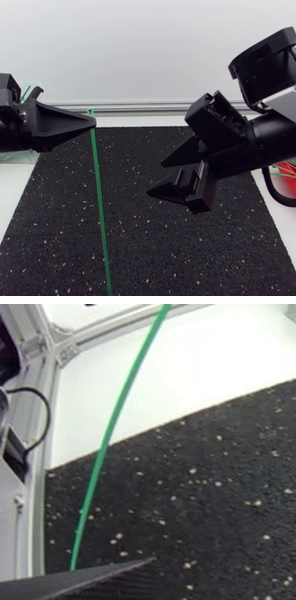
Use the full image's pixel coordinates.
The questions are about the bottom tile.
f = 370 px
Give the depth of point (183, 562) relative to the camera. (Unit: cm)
32.8 centimeters
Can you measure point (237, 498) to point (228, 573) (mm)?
80 millimeters
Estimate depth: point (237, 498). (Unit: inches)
13.9 inches
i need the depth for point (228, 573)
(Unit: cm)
30.3 centimeters
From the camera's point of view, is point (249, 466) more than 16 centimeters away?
Yes
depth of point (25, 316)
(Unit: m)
0.686 meters
